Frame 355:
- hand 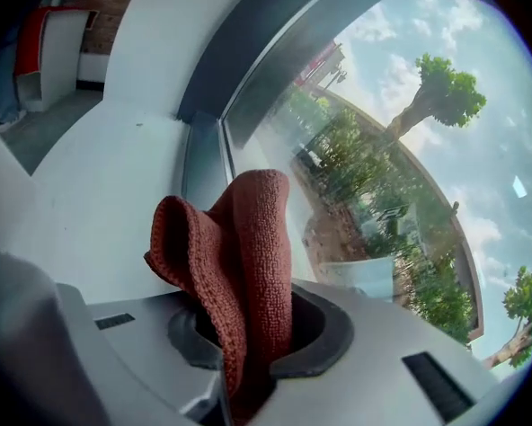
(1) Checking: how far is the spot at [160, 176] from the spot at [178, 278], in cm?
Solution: 23 cm.
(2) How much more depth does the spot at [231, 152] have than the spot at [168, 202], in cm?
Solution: 20 cm.
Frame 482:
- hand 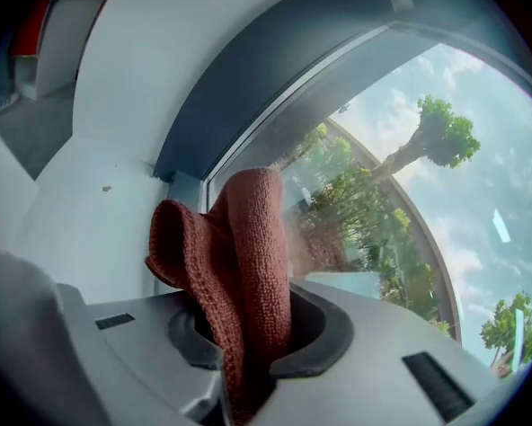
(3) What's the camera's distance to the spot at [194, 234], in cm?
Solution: 7 cm.
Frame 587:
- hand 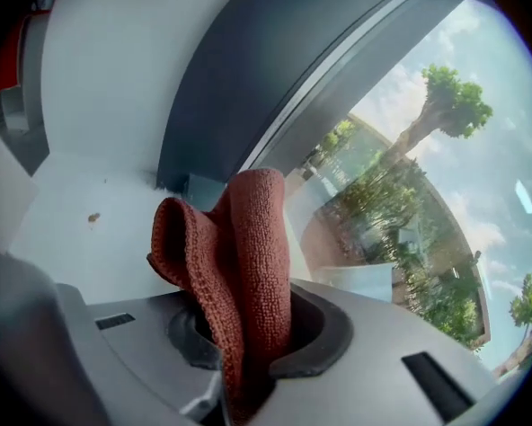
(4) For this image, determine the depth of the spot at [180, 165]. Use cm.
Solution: 18 cm.
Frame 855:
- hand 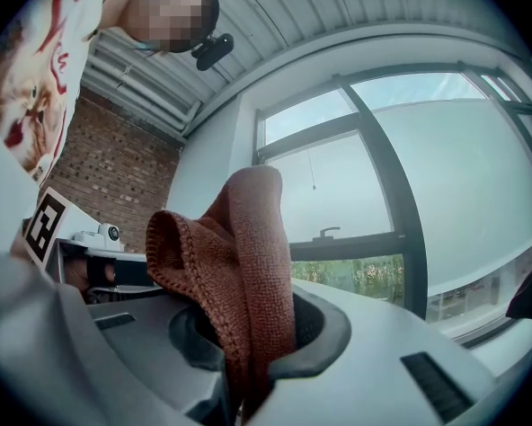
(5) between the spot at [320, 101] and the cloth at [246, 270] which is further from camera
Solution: The spot at [320, 101].
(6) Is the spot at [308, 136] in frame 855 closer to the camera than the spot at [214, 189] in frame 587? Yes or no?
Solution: No.
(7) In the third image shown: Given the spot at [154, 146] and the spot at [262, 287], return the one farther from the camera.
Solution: The spot at [154, 146].
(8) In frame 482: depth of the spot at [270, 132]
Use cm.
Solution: 24 cm.
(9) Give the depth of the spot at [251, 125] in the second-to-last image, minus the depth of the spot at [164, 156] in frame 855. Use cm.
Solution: -128 cm.
